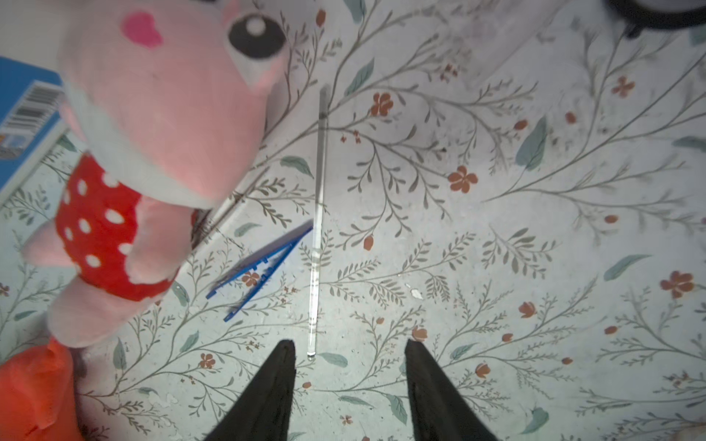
(1) The thin white rod seen at 318,214, relative to the gripper: left side or right side?
Solution: Left
(2) The dark blue tweezers seen at 278,261, relative to the gripper: left side or right side?
Solution: Left
(3) The pink plush doll seen at 152,126, relative to the gripper: left side or right side?
Solution: Left
(4) What's the remaining forward stroke to the dark blue tweezers seen at 278,261?
Solution: 98mm
